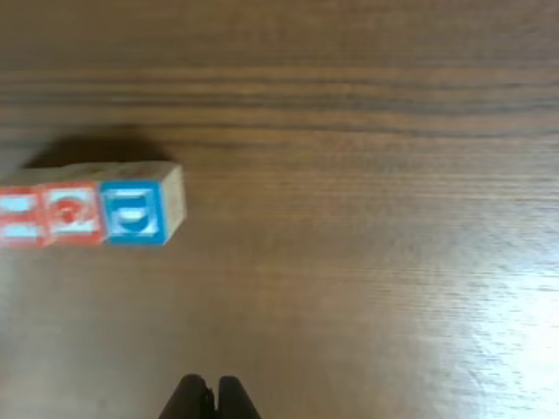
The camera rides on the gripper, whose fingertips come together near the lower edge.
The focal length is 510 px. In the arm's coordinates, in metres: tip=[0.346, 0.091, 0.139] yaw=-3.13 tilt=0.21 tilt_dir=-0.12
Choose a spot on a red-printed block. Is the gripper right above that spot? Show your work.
Red-printed block: pixel (71, 200)
Spot straight below the gripper: (279, 164)
Gap right in the picture ≈ -0.085 m
Gap up in the picture ≈ -0.012 m
Picture right, in the arm's axes = (cos(yaw), sin(yaw)) = (cos(-3.13), sin(-3.13)) = (-1.000, -0.012)
Picture up, in the arm's axes = (-sin(yaw), cos(yaw)) = (0.012, -1.000)
Move = gap right * picture right + gap up * picture up = -0.085 * (-1.000, -0.012) + (-0.012) * (0.012, -1.000) = (0.085, 0.013) m
Goal = tip + move = (0.346, 0.091) + (0.085, 0.013) = (0.431, 0.104) m
Distance to move = sqrt(0.085^2 + 0.013^2) = 0.086 m
Lined up (within 0.02 m)? 0.086 >= 0.02, so no
